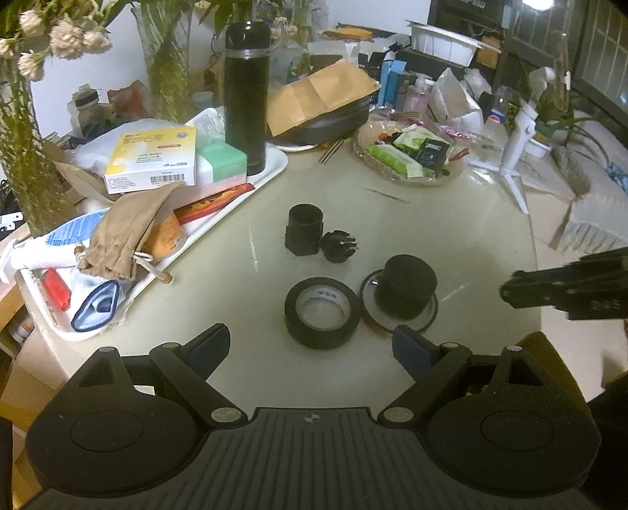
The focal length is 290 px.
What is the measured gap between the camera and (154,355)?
0.087m

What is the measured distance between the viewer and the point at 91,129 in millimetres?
488

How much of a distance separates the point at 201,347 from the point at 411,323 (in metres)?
0.229

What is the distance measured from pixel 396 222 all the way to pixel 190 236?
27.3cm

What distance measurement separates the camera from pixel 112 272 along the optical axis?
0.219 metres

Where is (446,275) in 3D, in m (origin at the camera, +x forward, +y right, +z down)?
(0.339, 0.170, 0.017)

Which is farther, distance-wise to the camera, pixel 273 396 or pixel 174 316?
pixel 174 316

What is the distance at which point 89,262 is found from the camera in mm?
219

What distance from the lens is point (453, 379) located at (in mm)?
73

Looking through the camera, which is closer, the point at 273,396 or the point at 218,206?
the point at 273,396

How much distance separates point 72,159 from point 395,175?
515 millimetres

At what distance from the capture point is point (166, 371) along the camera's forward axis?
78 millimetres

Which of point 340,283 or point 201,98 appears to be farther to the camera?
point 201,98

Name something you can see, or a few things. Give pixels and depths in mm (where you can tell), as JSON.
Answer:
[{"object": "thin dark ring", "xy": [398, 323]}, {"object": "yellow-and-white box", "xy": [153, 157], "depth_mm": 289}, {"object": "tall black flask", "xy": [245, 93], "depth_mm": 345}, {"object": "black tube", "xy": [305, 230], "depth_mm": 314}, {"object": "black round cap", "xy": [406, 286], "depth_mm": 267}]

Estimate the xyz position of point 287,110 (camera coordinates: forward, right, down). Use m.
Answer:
(0.434, -0.039, -0.248)

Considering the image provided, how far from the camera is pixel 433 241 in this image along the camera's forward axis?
0.378 meters

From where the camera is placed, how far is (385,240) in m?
0.370

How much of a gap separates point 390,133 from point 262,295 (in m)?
0.469
